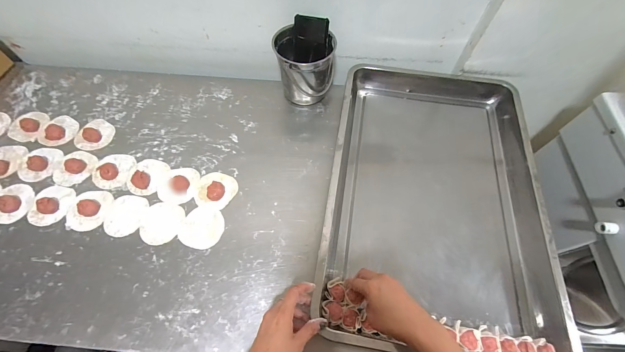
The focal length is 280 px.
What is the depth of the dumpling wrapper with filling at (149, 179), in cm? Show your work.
Endpoints: (158, 160), (135, 194)
Real span ≈ 8.6 cm
Span in pixels = √((158 - 135)² + (194 - 160)²) = 41 px
Depth = focal length × real span / span in pixels = 280 × 8.6 / 41 = 58.7 cm
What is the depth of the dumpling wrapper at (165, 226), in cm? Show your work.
Endpoints: (140, 222), (182, 222)
Real span ≈ 8.1 cm
Span in pixels = 182 - 140 = 42 px
Depth = focal length × real span / span in pixels = 280 × 8.1 / 42 = 54.0 cm
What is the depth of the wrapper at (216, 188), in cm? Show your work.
Endpoints: (196, 191), (238, 191)
Real span ≈ 8.5 cm
Span in pixels = 238 - 196 = 42 px
Depth = focal length × real span / span in pixels = 280 × 8.5 / 42 = 56.7 cm
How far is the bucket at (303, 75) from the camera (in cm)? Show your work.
Endpoints: (292, 24), (293, 103)
Real span ≈ 18.6 cm
Span in pixels = √((293 - 292)² + (103 - 24)²) = 79 px
Depth = focal length × real span / span in pixels = 280 × 18.6 / 79 = 65.9 cm
